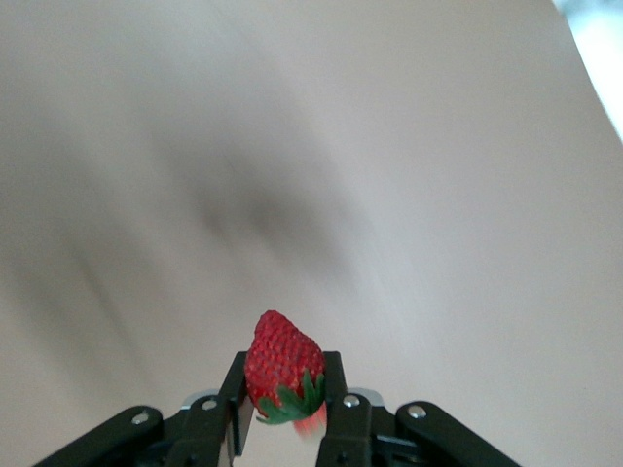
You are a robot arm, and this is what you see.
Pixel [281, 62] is 0.0 centimeters above the tabletop.
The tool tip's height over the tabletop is 15.1 centimeters.
